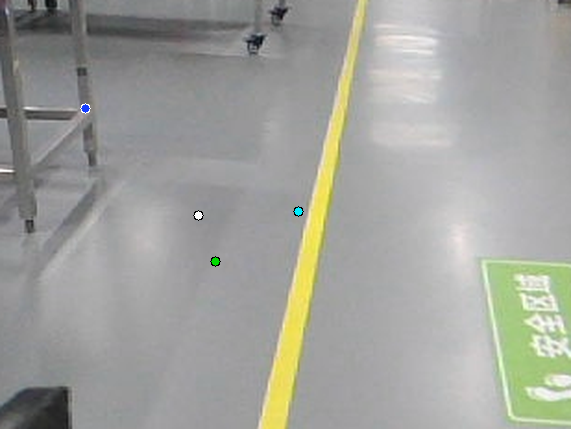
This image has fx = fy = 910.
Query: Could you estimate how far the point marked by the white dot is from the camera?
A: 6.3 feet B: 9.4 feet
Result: B
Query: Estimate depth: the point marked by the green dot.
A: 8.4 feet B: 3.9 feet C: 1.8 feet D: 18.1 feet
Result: A
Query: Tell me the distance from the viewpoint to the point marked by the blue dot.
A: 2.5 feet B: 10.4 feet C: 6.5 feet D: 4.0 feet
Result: B
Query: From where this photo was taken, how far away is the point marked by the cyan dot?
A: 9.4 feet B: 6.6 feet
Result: A
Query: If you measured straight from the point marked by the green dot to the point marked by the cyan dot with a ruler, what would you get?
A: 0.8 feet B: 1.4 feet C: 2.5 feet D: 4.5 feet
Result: B
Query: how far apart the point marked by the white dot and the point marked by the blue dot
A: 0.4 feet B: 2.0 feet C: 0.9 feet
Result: B
